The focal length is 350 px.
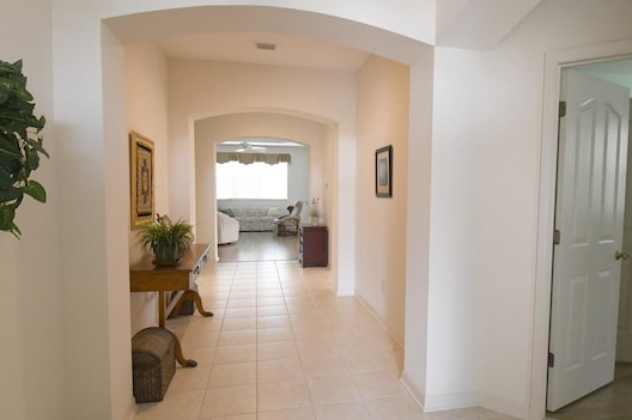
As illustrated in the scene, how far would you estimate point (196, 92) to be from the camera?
4.21 metres

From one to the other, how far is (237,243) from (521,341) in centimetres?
746

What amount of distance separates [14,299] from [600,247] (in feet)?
10.4

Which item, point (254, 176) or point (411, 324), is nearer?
point (411, 324)

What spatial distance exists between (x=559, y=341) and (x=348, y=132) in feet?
10.3

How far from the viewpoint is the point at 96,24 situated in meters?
1.81

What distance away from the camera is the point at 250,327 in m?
3.56

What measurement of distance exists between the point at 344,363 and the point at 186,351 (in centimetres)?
137

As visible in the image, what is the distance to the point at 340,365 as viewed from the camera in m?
2.77

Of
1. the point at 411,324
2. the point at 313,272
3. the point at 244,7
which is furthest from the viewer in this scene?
the point at 313,272

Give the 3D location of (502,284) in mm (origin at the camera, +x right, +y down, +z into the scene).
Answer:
(1154, 459, 2125)

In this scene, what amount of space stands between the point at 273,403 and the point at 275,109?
3273 millimetres

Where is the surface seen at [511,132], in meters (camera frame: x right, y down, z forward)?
(1.17, -0.46, 2.06)

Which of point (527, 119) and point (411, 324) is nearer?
point (527, 119)

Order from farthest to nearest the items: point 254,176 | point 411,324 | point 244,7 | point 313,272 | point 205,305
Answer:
1. point 254,176
2. point 313,272
3. point 205,305
4. point 411,324
5. point 244,7

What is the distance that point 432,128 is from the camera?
2087mm

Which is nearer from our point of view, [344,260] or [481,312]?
[481,312]

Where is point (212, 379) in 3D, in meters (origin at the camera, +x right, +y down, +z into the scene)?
(-0.75, 1.24, 2.60)

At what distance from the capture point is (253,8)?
6.27ft

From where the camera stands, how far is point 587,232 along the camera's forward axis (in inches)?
83.8

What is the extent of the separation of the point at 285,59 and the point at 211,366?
10.6 feet

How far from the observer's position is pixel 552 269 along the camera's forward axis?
2.03m

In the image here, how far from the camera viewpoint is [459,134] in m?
2.10
